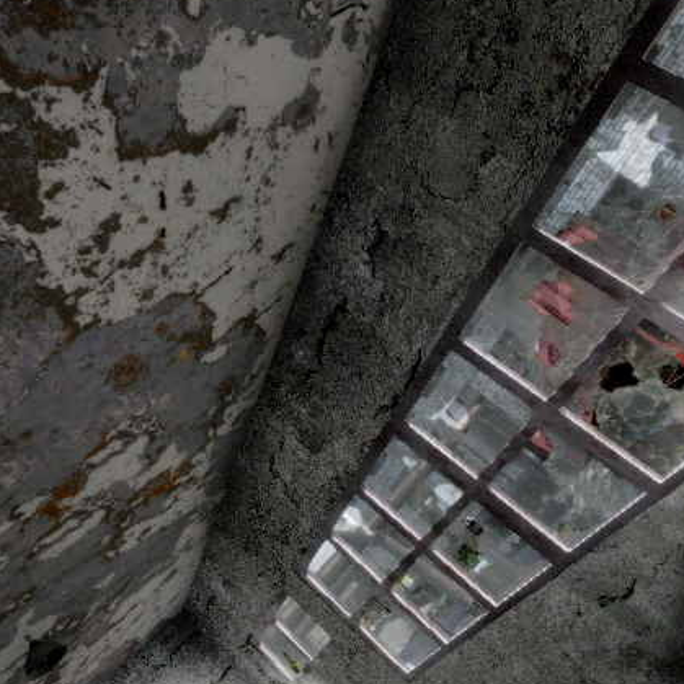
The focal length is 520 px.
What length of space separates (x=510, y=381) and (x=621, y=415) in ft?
38.9

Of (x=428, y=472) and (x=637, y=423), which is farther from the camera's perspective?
(x=428, y=472)

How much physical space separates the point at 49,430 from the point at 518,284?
1076 centimetres

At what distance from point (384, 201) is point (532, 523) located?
378 centimetres

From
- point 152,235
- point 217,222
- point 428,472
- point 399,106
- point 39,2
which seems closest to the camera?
point 39,2

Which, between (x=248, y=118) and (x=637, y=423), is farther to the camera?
(x=637, y=423)

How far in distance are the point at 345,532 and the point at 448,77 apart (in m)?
14.3

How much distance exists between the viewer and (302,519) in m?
7.94

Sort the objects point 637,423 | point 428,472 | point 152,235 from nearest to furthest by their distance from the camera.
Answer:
1. point 152,235
2. point 637,423
3. point 428,472

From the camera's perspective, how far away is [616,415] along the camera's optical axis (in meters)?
15.5

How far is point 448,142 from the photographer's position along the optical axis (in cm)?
487

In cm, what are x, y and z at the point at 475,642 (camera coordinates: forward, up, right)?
(670, -401, 177)

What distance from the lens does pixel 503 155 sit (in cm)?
464

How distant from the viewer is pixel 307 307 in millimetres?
6430

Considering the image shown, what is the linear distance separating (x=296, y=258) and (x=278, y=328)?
1099 millimetres

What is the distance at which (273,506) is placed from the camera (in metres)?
8.28

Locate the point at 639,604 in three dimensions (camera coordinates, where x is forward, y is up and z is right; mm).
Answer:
(5228, -2674, 2984)

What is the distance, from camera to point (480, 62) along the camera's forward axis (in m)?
4.52

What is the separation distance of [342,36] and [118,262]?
98.6 inches

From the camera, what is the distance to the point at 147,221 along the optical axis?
3832 millimetres

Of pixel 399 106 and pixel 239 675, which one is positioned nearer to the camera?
pixel 399 106

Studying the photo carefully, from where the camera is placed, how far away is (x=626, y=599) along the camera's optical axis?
5.29 metres

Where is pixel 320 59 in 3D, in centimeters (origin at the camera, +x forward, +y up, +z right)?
(435, 219, -19)
